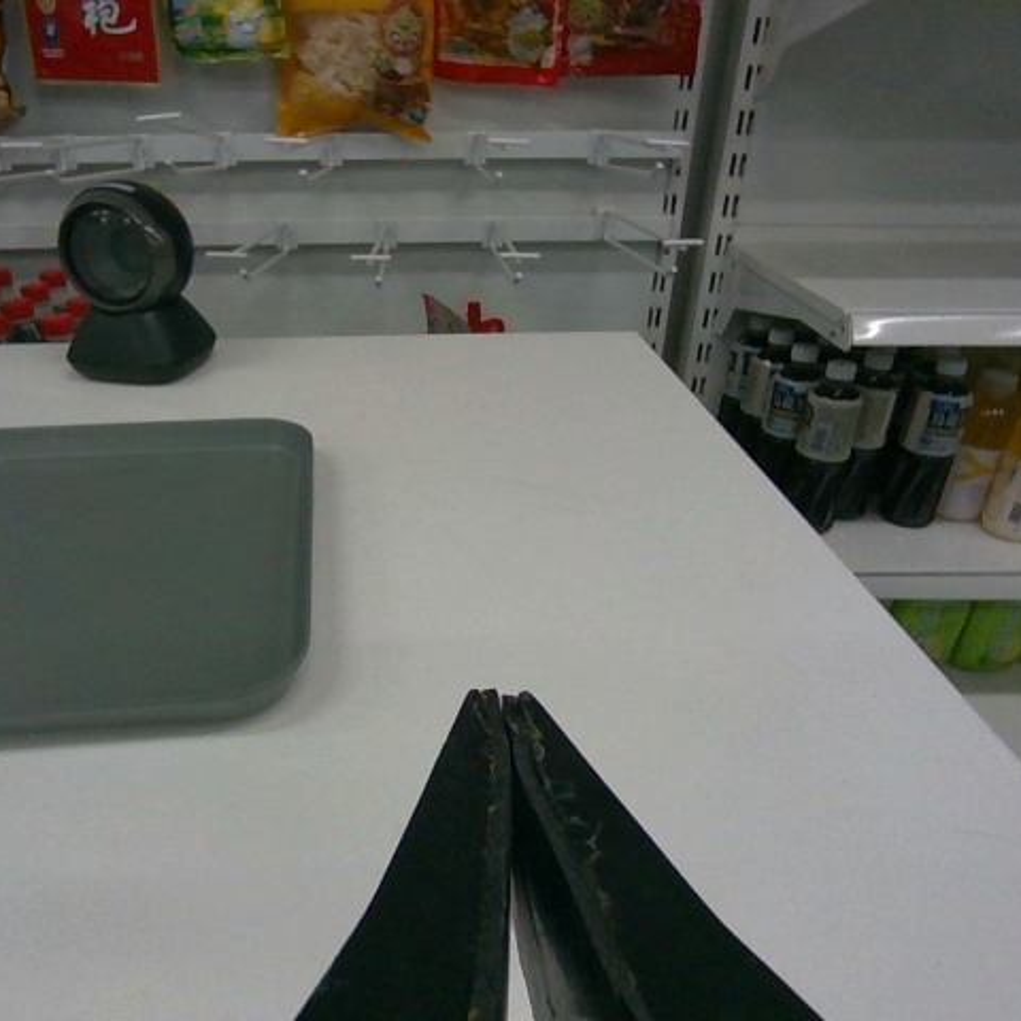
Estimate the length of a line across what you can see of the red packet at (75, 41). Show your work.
Physical span ~ 14.1 cm
Endpoints: (30, 41), (156, 41)
Span in pixels = 156 - 30 = 126 px
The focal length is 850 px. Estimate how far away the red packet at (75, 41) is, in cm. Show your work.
Distance from the camera = focal length * physical span / span in pixels = 850 * 14.1 / 126 = 95.1 cm
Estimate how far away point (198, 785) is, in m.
0.295
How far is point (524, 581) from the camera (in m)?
0.406
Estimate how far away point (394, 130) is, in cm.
98.9
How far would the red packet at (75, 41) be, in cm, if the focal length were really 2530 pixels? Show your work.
Distance from the camera = focal length * physical span / span in pixels = 2530 * 14.1 / 126 = 283.1 cm
